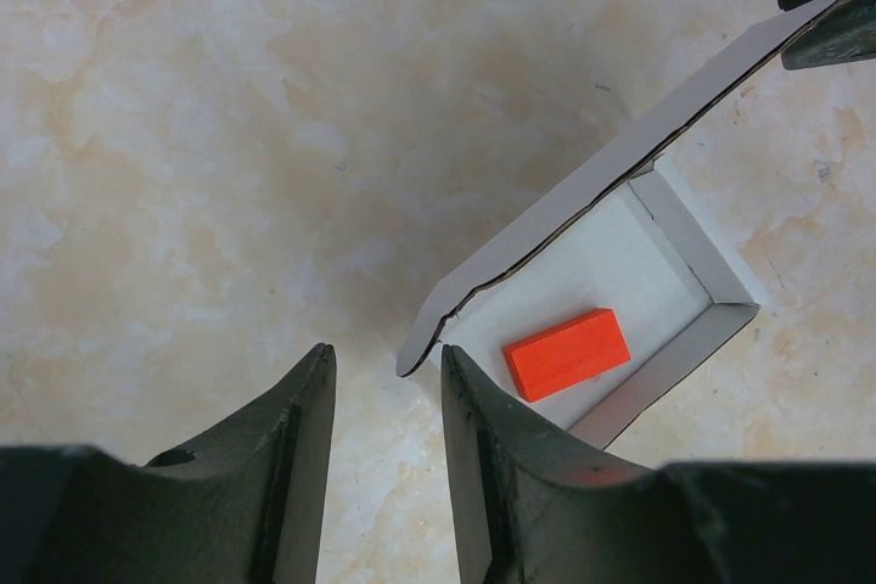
Query: Which way, left or right, should the robot turn its wrist to bring the small red block at pixel (577, 349) to the middle of the picture?
Result: right
Query: To drag the small red block at pixel (577, 349) toward the centre of the photo, which way should it be pulled, left or right?
Result: left
